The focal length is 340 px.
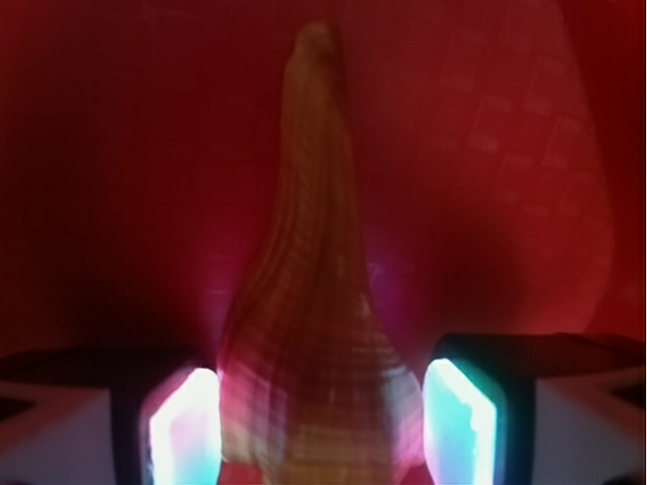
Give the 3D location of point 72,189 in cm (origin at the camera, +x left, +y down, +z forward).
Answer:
(5.0, -1.2, 6.8)

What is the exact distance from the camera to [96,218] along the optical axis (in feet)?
0.232

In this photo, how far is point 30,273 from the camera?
70 mm

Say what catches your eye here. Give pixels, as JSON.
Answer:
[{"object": "shell", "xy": [308, 333]}]

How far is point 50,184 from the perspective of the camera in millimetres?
67

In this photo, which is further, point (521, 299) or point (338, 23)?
point (521, 299)

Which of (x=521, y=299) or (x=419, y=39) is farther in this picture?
(x=521, y=299)

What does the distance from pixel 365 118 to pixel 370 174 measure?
0.012 m

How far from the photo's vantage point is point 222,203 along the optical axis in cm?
7.3

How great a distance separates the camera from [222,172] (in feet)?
0.234

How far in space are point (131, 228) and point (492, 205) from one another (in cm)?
8.6

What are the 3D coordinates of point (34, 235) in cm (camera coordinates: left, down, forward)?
(6.0, -0.3, 6.9)

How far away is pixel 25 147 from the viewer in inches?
2.48

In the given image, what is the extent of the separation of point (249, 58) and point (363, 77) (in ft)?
0.077

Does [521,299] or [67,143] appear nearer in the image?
[67,143]

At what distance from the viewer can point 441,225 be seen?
3.22 inches

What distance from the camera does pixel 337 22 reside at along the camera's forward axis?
63mm

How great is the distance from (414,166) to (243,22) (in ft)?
0.153
